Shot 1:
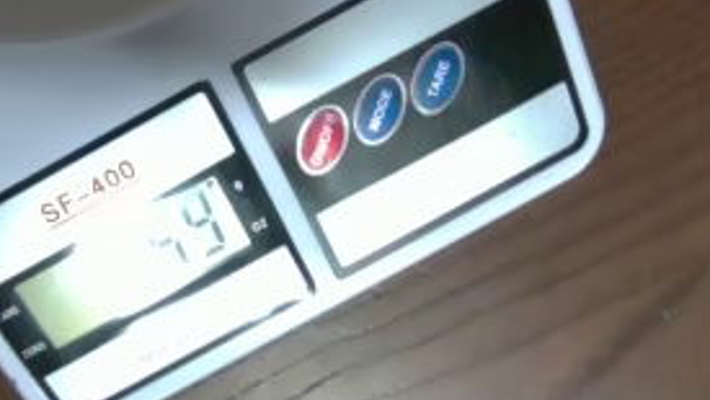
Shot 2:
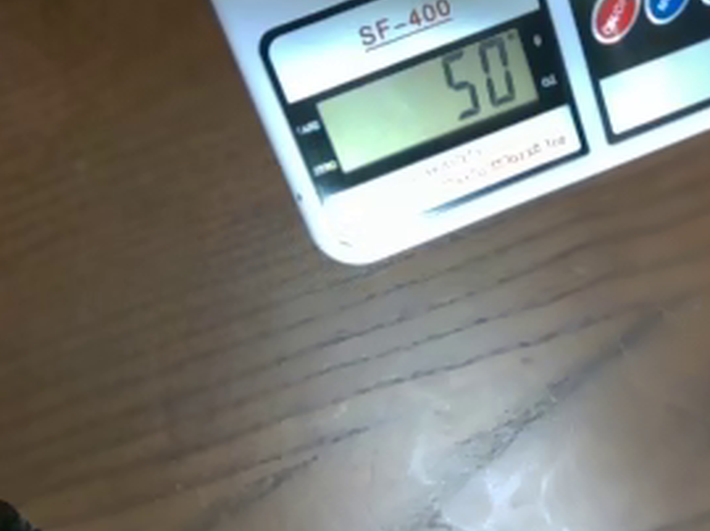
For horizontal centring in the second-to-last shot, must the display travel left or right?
right
